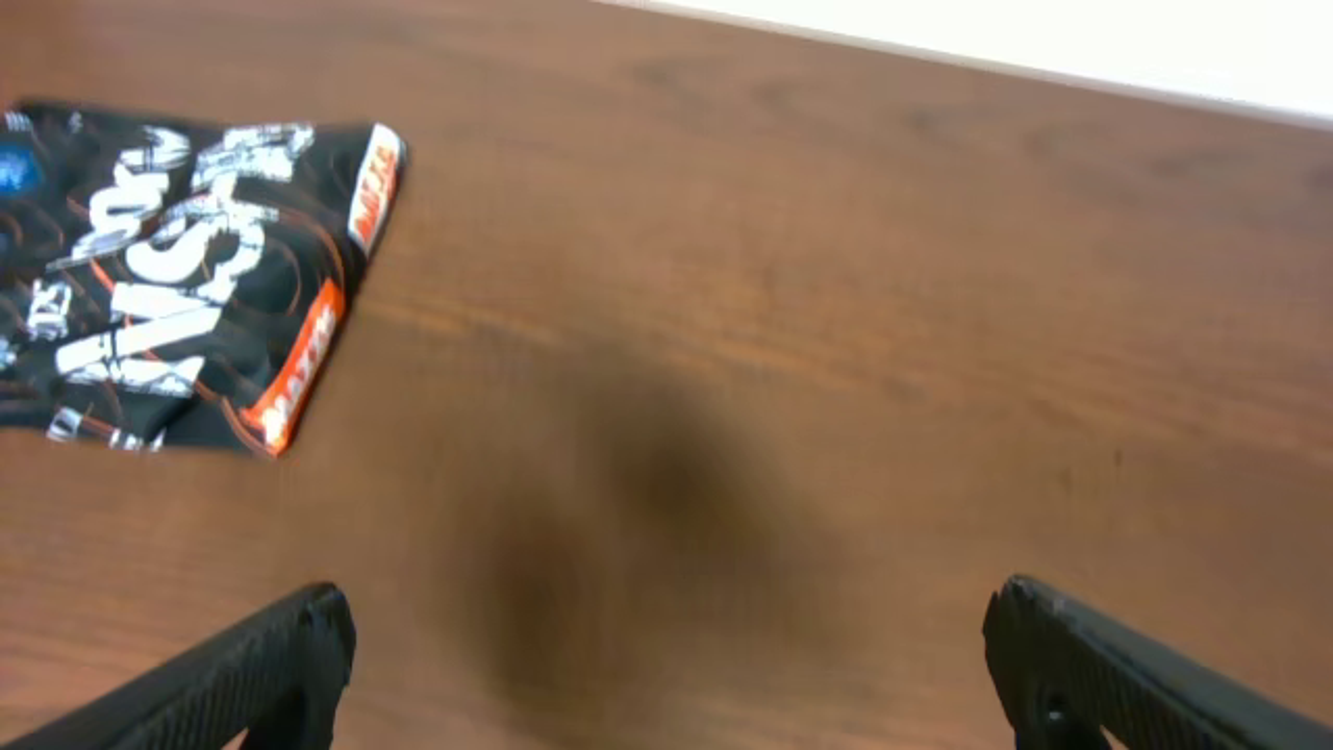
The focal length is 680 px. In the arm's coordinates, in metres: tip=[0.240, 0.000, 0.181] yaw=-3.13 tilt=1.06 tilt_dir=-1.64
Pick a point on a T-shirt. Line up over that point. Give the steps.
T-shirt: at (192, 230)
Where the gripper would land: below the image
Error right in the image: about -0.198 m
Error up in the image: about 0.197 m
Image right, in the arm's axes = (cos(yaw), sin(yaw)) = (cos(-3.13), sin(-3.13)) = (-1.000, -0.012)
Image up, in the arm's axes = (-sin(yaw), cos(yaw)) = (0.012, -1.000)
Move = error right * image right + error up * image up = -0.198 * (-1.000, -0.012) + 0.197 * (0.012, -1.000) = (0.200, -0.195) m
Target = tip + move = (0.240, 0.000) + (0.200, -0.195) = (0.440, -0.195) m
Distance to move = sqrt(0.200^2 + (-0.195)^2) = 0.279 m
Lined up to begin with (within 0.02 m)? 0.279 >= 0.02, so no
